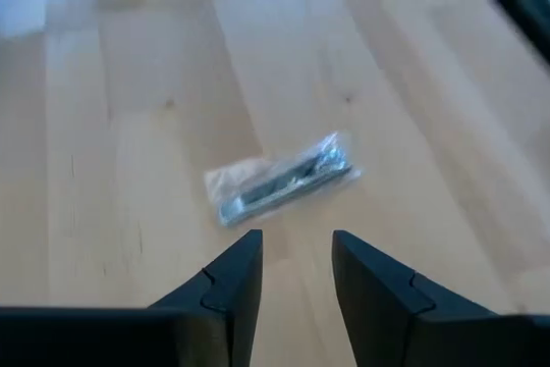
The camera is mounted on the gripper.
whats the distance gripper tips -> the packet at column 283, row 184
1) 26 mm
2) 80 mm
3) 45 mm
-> 2
